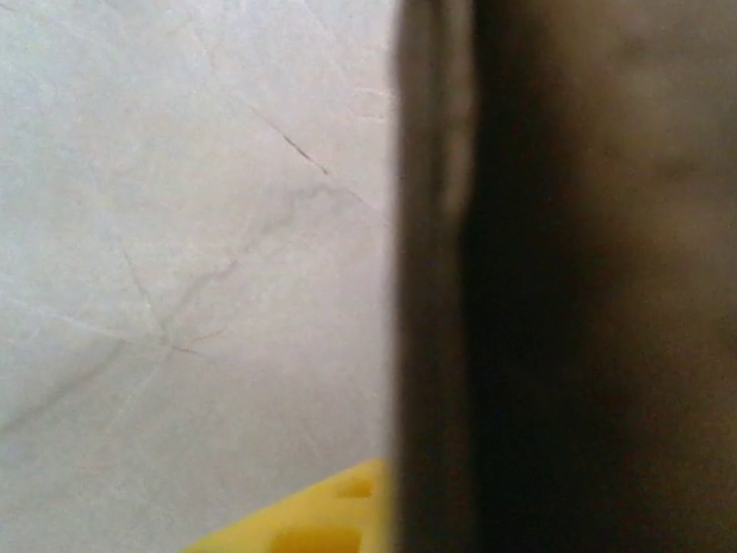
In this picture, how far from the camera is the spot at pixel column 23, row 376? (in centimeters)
The spot at pixel column 23, row 376 sits about 13.3 cm away.
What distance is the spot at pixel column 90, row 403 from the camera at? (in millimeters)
Depth: 140 mm.
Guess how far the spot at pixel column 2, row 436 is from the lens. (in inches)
Maybe 5.1 in.
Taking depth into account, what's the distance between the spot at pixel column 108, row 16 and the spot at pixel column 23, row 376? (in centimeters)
~9.0 cm
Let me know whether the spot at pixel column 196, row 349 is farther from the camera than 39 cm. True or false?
false
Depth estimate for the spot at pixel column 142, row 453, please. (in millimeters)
Approximately 145 mm.
